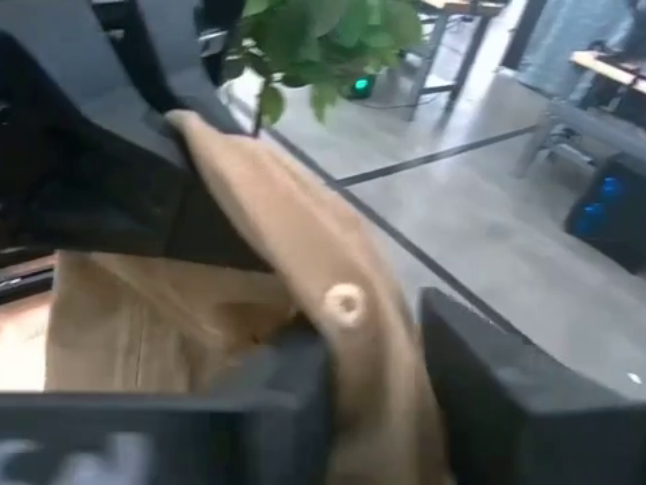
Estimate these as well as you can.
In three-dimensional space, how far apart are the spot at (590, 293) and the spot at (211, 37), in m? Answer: Approx. 2.57 meters
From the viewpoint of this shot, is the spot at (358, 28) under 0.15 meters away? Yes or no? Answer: No
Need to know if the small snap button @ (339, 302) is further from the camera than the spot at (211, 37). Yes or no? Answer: No
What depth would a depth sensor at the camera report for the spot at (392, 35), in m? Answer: Approx. 0.32 meters
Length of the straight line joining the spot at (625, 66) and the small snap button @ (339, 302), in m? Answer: Approx. 2.66 meters
